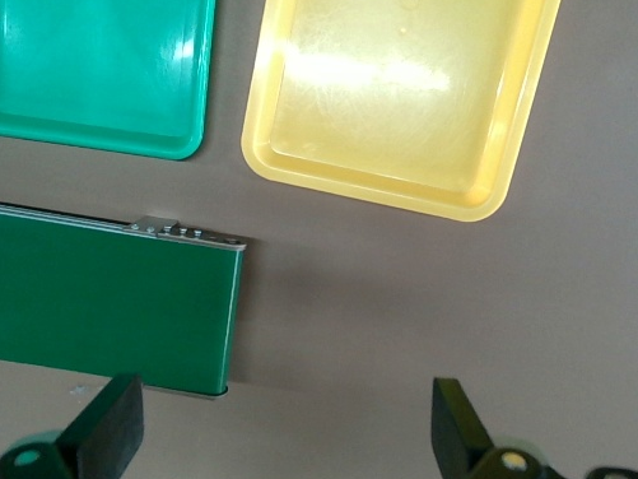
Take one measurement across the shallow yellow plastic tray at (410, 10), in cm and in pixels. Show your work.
Actual size ≈ 26.3 cm
Edges: (266, 7), (541, 65)
Apparent size = √((541 − 266)² + (65 − 7)²) = 281 px
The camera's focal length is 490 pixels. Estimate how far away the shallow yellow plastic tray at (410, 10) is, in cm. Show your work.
Distance = focal length × actual size / apparent size = 490 × 26.3 / 281 = 45.9 cm
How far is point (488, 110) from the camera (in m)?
0.492
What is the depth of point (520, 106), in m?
0.467
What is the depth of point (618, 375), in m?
0.539
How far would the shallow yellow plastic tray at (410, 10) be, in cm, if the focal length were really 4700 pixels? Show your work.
Distance = focal length × actual size / apparent size = 4700 × 26.3 / 281 = 439.9 cm
